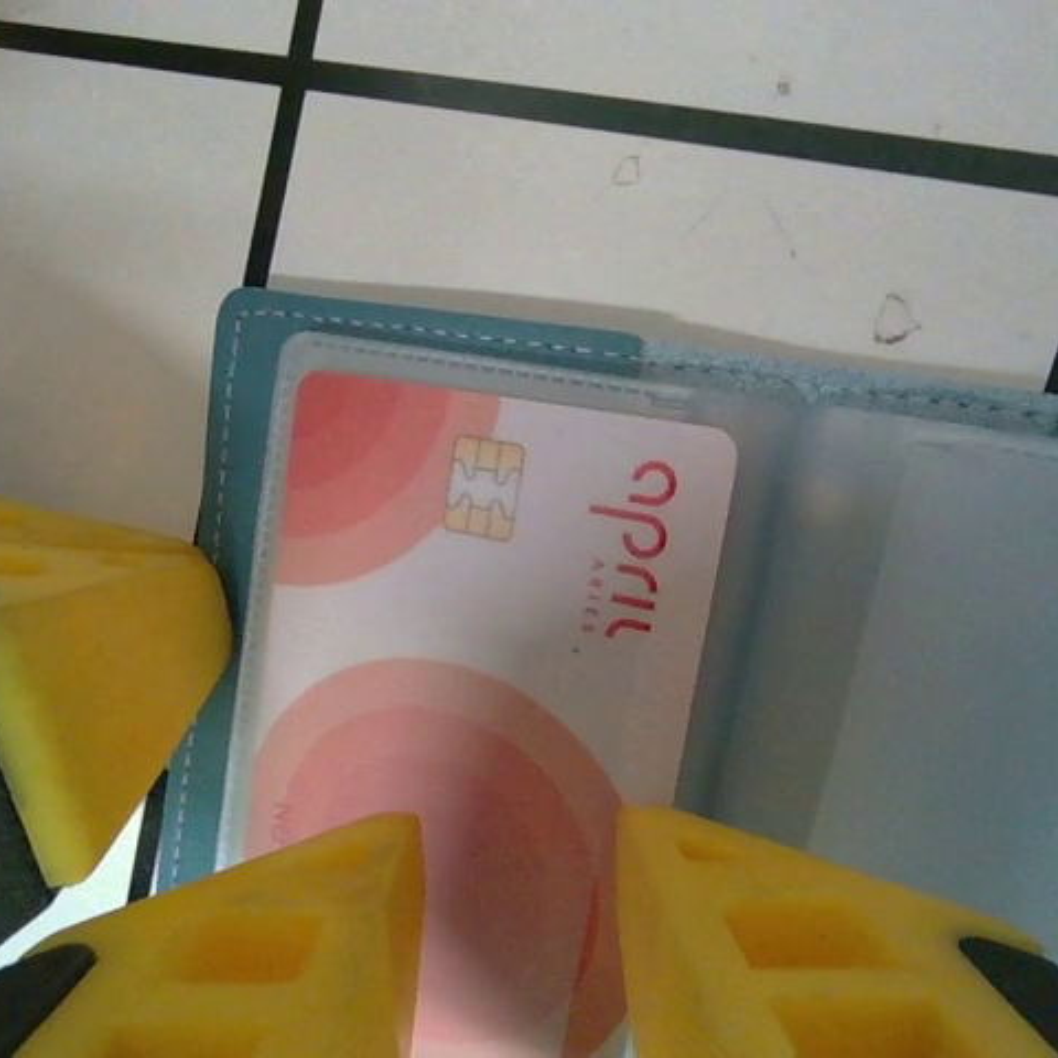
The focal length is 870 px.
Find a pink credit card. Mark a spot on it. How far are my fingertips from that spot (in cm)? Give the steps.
Where the fingertips would meet: pixel (516, 859), depth ≈ 9.3 cm
Pink credit card: pixel (494, 563), depth ≈ 10.1 cm
Ahead = object depth - fingertip depth = 10.1 - 9.3 = 0.8 cm
Right of the fingertips ≈ -0.2 cm
Down from the fingertips ≈ -3.2 cm
Straight-line distance = sqrt(ahead^2 + right^2 + down^2) = sqrt(0.8^2 + (-0.2)^2 + (-3.2)^2) = 3.3 cm
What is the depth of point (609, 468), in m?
0.096
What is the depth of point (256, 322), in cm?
11.8
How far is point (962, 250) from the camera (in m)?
0.092
